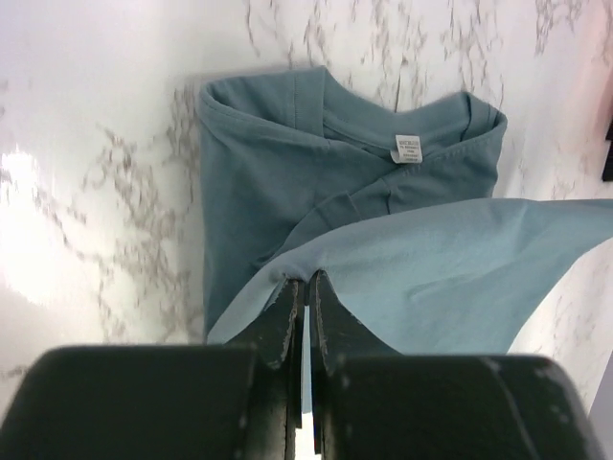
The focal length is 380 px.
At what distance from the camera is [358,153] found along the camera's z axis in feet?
0.881

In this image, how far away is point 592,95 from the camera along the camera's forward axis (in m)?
0.387

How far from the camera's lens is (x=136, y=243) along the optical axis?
0.229 metres

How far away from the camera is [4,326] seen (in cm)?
21.0

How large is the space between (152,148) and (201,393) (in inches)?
8.43

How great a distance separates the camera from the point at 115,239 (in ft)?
0.732

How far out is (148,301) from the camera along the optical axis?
9.55 inches

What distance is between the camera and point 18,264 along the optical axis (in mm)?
205

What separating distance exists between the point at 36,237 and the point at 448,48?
309 mm

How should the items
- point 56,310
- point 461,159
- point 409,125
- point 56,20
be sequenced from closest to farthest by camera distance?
point 56,20
point 56,310
point 409,125
point 461,159

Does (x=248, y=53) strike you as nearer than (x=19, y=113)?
No

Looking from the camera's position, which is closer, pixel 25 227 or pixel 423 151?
pixel 25 227

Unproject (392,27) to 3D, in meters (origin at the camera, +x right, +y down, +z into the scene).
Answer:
(0.057, -0.145, 0.264)

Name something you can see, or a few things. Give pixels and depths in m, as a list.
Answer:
- blue-grey t-shirt (287,163): 0.250 m

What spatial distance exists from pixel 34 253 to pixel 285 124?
16.4cm

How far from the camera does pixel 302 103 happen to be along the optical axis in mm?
245

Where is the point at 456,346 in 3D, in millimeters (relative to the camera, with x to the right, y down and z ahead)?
(125, 100, 324)

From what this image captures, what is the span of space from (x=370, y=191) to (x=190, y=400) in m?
0.258
